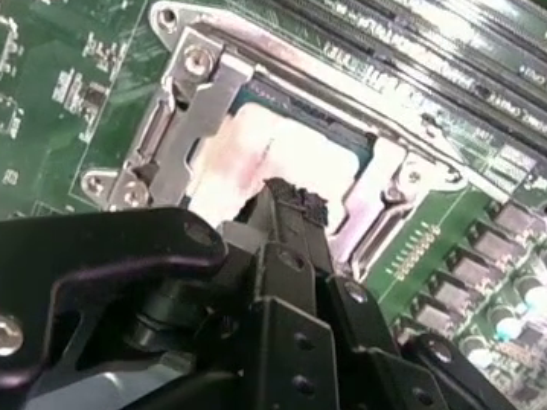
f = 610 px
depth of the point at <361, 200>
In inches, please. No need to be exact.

Depth: 7 inches.

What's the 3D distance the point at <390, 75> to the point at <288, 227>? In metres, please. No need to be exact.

Just about 0.06 metres.

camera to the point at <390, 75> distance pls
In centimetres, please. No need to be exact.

I'd say 17 centimetres.

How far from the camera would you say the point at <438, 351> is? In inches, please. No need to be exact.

It's 5 inches away.

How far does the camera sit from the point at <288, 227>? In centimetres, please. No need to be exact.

The depth is 14 centimetres.

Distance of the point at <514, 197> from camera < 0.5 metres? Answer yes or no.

yes

